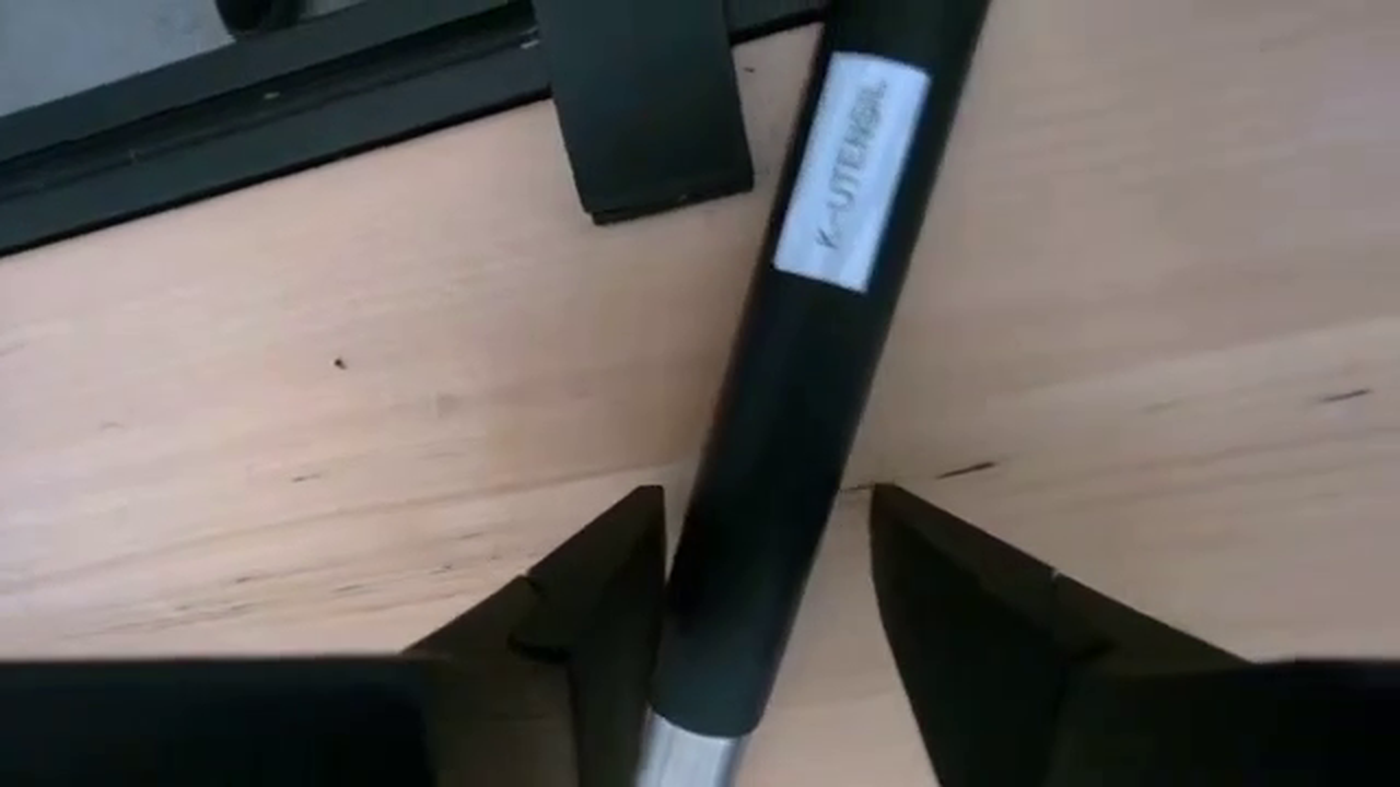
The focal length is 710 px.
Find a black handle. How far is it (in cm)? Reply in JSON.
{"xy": [897, 42], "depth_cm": 9.2}
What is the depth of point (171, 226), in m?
0.118
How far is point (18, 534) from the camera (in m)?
0.132
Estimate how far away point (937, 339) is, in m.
0.108
